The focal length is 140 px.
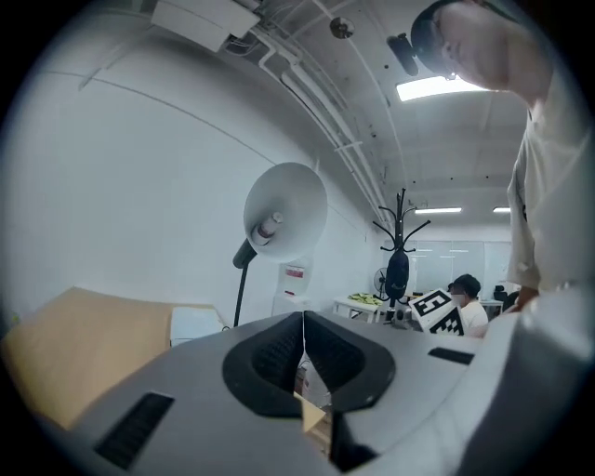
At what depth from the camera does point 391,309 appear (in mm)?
725

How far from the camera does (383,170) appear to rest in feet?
9.71

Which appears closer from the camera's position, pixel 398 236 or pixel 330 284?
pixel 398 236

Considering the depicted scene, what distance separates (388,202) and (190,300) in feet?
14.89

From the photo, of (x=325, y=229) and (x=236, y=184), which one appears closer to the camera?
(x=236, y=184)

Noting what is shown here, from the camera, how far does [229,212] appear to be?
3.435 ft

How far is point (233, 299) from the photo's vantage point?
1.06 meters

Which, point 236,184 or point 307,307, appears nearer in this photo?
point 236,184

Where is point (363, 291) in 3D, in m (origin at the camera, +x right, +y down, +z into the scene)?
(1.734, 1.430, 3.522)

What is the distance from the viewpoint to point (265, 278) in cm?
129.0

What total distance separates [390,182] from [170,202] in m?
4.56

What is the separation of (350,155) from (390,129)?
133.7cm

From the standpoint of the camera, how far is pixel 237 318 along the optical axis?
1.060 ft

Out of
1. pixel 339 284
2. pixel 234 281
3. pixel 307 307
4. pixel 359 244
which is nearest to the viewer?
pixel 234 281

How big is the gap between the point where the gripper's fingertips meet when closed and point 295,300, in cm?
123.4

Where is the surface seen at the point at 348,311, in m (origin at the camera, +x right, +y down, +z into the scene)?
(1.089, 1.632, 2.853)

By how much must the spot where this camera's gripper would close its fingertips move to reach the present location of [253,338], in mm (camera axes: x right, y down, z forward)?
(-34, 2, -44)

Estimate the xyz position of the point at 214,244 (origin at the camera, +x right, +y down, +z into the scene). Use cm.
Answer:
(-64.1, 4.3, 96.2)

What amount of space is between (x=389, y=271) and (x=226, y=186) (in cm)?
130.0

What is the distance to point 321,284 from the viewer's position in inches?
79.13

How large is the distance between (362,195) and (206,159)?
355.4 centimetres

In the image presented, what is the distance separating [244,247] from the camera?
322 millimetres

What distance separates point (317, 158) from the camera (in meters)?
1.94

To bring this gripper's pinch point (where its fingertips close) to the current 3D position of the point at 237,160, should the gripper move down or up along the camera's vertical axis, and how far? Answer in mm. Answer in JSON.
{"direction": "up", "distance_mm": 743}

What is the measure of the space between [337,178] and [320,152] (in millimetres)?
619

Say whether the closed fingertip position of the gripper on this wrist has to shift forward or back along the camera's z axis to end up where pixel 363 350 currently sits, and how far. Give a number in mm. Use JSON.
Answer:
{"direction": "back", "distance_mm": 52}

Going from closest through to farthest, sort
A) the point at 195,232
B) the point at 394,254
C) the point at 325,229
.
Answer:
1. the point at 394,254
2. the point at 195,232
3. the point at 325,229
